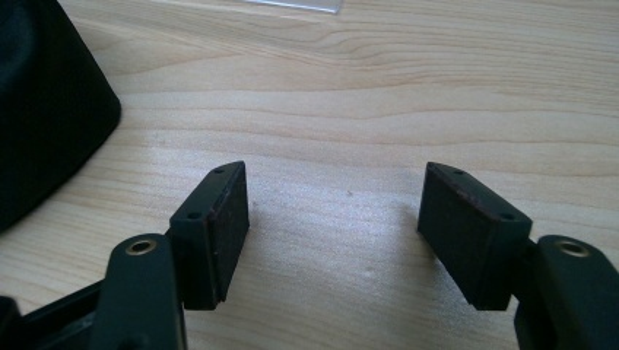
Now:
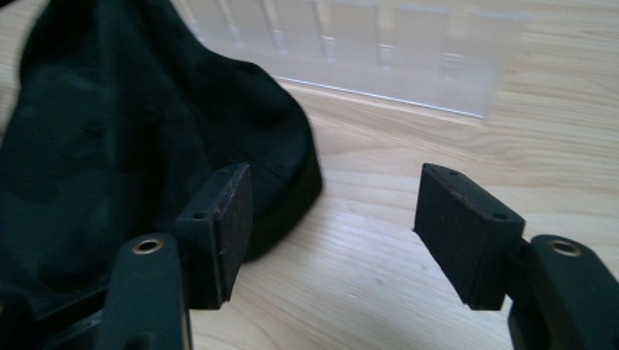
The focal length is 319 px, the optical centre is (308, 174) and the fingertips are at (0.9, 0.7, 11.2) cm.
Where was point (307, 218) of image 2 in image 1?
[93, 162]
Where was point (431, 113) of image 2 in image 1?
[273, 11]
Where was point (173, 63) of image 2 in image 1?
out of view
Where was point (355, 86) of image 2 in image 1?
out of view
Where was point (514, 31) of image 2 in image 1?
out of view
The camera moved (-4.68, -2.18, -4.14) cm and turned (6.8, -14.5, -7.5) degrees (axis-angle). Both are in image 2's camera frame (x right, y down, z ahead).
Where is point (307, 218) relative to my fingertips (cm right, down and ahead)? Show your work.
Same point in image 1: (93, 162)
Lens distortion: small
Corrected for the turn = (93, 162) rotated by (-6.8, 14.5, 7.5) degrees = (196, 179)
Disparity in x = 196 - 307 = -111 px
Pixels from centre = 196 - 308 = -112 px
Depth = (focal length * move right - pixels from centre * move ahead) / disparity = (319 * (-4.68) - (-112) * (-4.14)) / (-111) = (-1492.92 - 463.68) / (-111) = -1956.6 / (-111) = 17.6 cm
Right of the camera = (x - centre x) * depth / focal length = (307 - 308) * 17.6 / 319 = -0.1 cm
Down from the camera = (y - centre y) * depth / focal length = (218 - 174) * 17.6 / 319 = 2.4 cm
Offset = (right, down, depth) - fingertips = (-0.1, 2.4, 17.6) - (0.9, 0.7, 11.2) = (-1.0, 1.7, 6.4) cm
Would closing now pinch that exact spot? no
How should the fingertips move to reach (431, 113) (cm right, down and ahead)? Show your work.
Same point in image 1: (273, 11)
Lens distortion: small
Corrected for the turn = (273, 11) rotated by (-6.8, 14.5, 7.5) degrees = (372, 57)
Disparity in x = 372 - 431 = -59 px
Pixels from centre = 372 - 308 = 64 px
Depth = (focal length * move right - pixels from centre * move ahead) / disparity = (319 * (-4.68) - 64 * (-4.14)) / (-59) = (-1492.92 - (-264.96)) / (-59) = -1227.96 / (-59) = 20.8 cm
Right of the camera = (x - centre x) * depth / focal length = (431 - 308) * 20.8 / 319 = 8.0 cm
Down from the camera = (y - centre y) * depth / focal length = (113 - 174) * 20.8 / 319 = -4.0 cm
Offset = (right, down, depth) - fingertips = (8.0, -4.0, 20.8) - (0.9, 0.7, 11.2) = (7.1, -4.7, 9.6) cm
Would closing now pinch that exact spot? no
